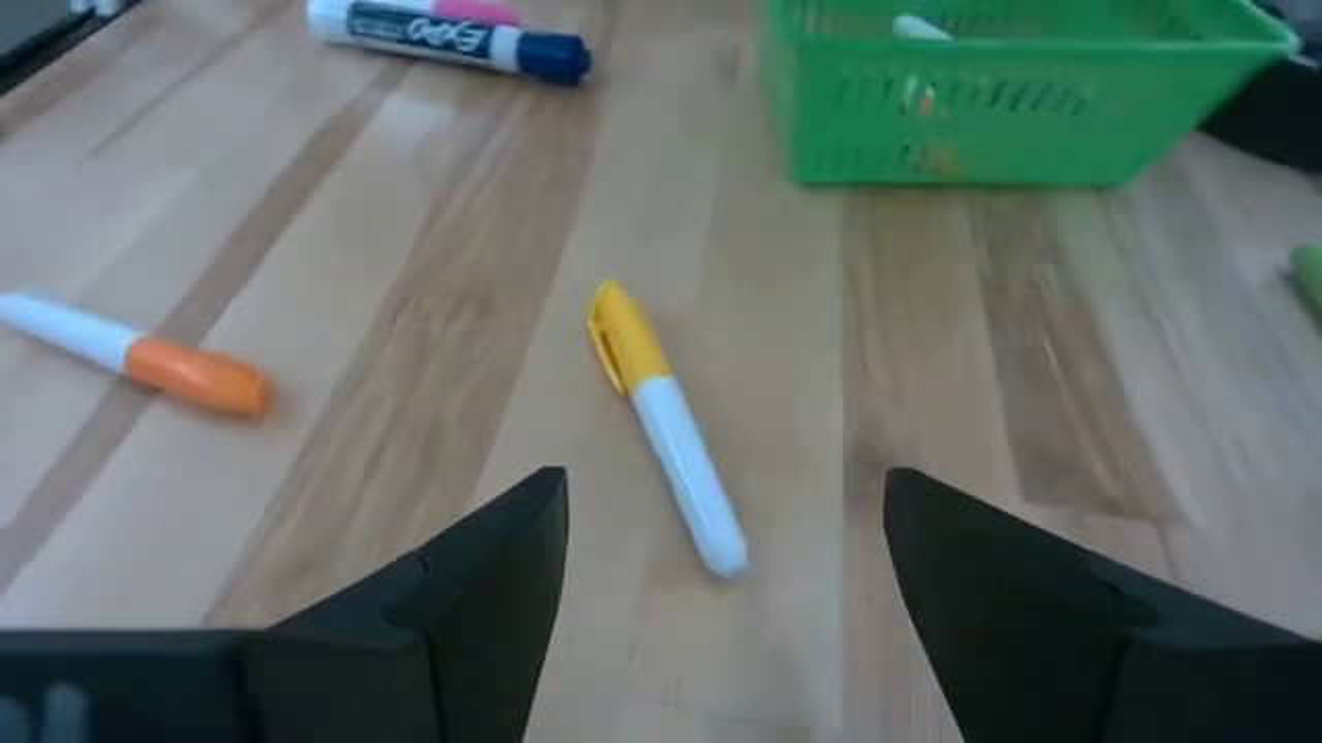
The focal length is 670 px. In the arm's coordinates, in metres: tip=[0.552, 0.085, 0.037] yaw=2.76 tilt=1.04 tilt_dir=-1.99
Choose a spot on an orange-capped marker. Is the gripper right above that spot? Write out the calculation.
Orange-capped marker: at (178, 362)
Going straight down, the gripper lands at: (697, 595)
Gap right in the image ~ -0.129 m
Gap up in the image ~ 0.051 m
Image right, in the arm's axes = (cos(yaw), sin(yaw)) = (cos(2.76), sin(2.76)) = (-0.928, 0.372)
Image up, in the arm's axes = (-sin(yaw), cos(yaw)) = (-0.372, -0.928)
Move = gap right * image right + gap up * image up = -0.129 * (-0.928, 0.372) + 0.051 * (-0.372, -0.928) = (0.101, -0.095) m
New position = tip + move = (0.552, 0.085) + (0.101, -0.095) = (0.653, -0.010) m
Distance to move = sqrt(0.101**2 + (-0.095)**2) = 0.139 m
Lined up (within 0.02 m)? 0.139 >= 0.02, so no
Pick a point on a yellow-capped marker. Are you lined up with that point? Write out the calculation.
Yellow-capped marker: at (666, 422)
Going straight down, the gripper lands at: (697, 595)
Gap right in the image ~ -0.008 m
Gap up in the image ~ 0.038 m
Image right, in the arm's axes = (cos(yaw), sin(yaw)) = (cos(2.76), sin(2.76)) = (-0.928, 0.372)
Image up, in the arm's axes = (-sin(yaw), cos(yaw)) = (-0.372, -0.928)
Move = gap right * image right + gap up * image up = -0.008 * (-0.928, 0.372) + 0.038 * (-0.372, -0.928) = (-0.007, -0.038) m
New position = tip + move = (0.552, 0.085) + (-0.007, -0.038) = (0.545, 0.047) m
Distance to move = sqrt((-0.007)**2 + (-0.038)**2) = 0.039 m
Lined up (within 0.02 m)? 0.039 >= 0.02, so no
